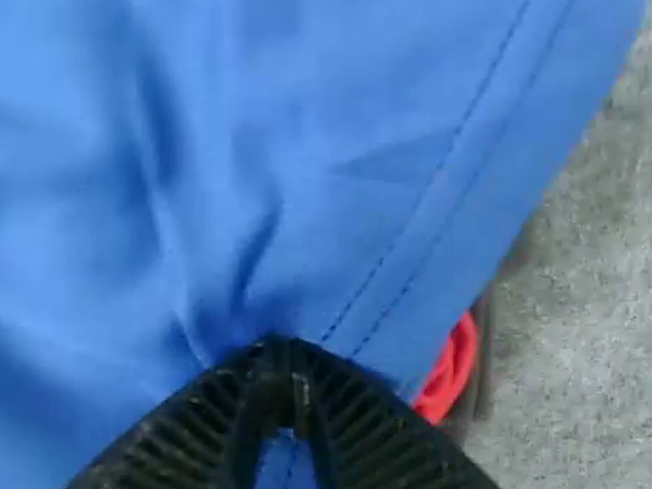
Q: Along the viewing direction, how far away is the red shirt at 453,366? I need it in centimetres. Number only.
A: 14.6
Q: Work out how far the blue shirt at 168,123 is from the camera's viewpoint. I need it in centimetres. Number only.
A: 14.2
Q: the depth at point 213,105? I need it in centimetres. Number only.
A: 14.0
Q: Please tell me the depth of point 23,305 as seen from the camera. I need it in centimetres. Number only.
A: 15.2
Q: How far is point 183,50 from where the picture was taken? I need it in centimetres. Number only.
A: 13.8
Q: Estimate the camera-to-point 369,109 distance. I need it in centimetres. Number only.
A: 14.0
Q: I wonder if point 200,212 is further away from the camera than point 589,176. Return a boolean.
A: false
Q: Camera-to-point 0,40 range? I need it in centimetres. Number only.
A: 13.8
